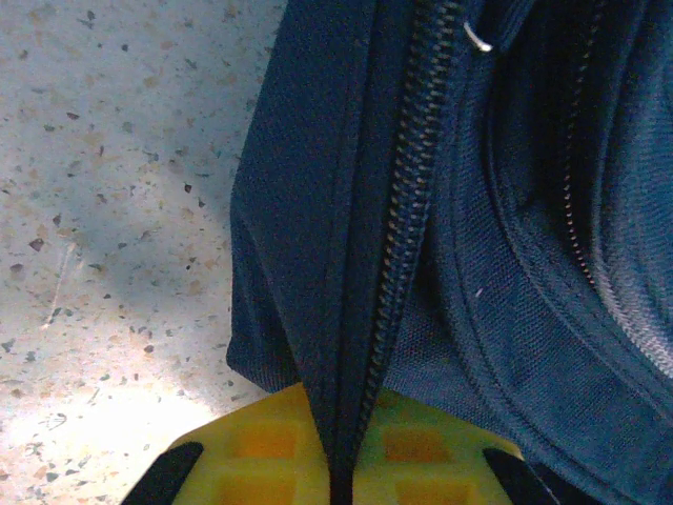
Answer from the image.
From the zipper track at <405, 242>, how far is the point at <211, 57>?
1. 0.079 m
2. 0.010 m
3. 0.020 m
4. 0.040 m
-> 1. 0.079 m
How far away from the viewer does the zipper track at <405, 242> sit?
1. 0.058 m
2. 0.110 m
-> 1. 0.058 m
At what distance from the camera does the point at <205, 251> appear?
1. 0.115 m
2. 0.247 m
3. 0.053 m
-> 1. 0.115 m
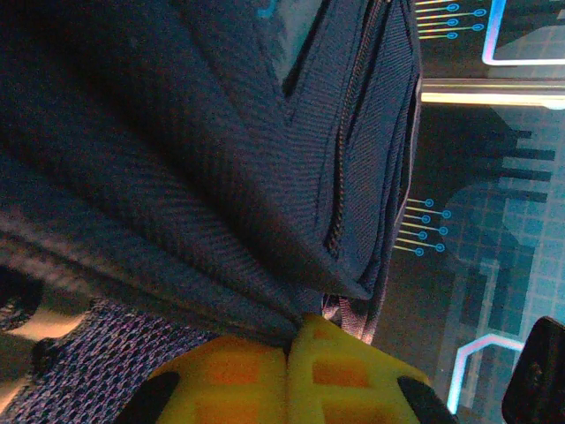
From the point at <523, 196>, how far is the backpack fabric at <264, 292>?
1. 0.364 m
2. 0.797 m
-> 2. 0.797 m
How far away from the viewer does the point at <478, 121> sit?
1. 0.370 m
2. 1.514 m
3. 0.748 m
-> 3. 0.748 m
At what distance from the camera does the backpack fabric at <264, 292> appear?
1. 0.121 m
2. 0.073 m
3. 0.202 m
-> 2. 0.073 m
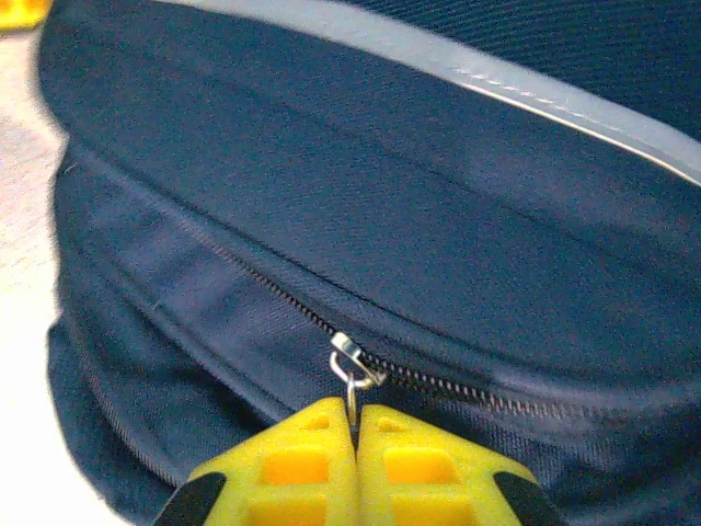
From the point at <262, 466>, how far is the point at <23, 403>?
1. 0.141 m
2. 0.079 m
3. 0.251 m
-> 3. 0.251 m
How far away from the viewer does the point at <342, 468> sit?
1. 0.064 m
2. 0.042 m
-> 1. 0.064 m
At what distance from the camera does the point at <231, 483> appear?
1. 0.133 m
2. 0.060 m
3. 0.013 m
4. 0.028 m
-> 2. 0.060 m
